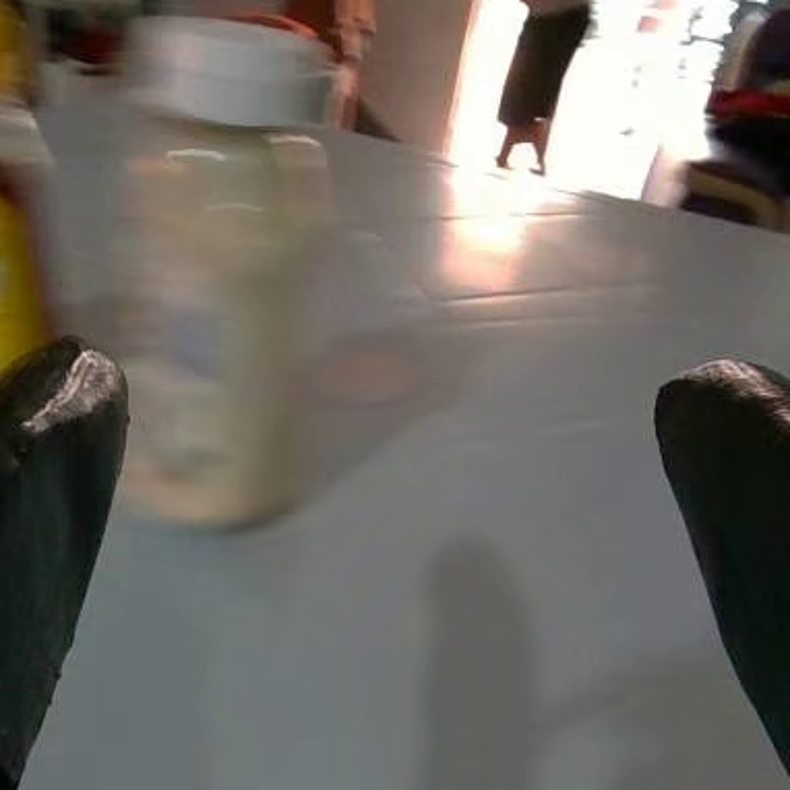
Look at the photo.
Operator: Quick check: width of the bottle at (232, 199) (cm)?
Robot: 4.8 centimeters
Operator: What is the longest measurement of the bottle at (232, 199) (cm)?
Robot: 14.2 centimeters
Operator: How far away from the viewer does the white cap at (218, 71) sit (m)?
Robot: 0.197 meters
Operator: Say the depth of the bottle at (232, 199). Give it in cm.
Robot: 20.8 centimeters
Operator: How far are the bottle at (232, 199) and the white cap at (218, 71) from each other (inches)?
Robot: 1.2 inches
